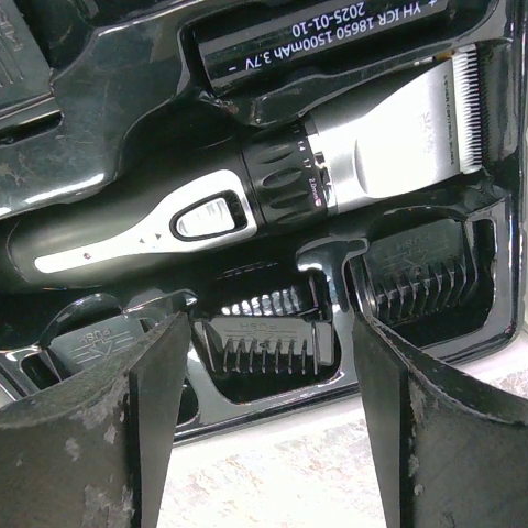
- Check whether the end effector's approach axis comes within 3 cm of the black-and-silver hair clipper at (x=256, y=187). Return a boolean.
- False
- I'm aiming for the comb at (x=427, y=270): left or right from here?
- From what I can see, right.
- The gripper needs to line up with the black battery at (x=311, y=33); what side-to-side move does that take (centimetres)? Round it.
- Just about 1 cm to the right.
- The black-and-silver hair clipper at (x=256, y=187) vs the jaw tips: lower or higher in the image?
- In the image, the black-and-silver hair clipper at (x=256, y=187) appears higher than the jaw tips.
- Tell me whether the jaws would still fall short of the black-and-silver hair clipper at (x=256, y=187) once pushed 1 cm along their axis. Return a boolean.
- True
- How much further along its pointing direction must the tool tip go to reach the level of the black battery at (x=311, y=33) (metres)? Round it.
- Looks like 0.04 m.
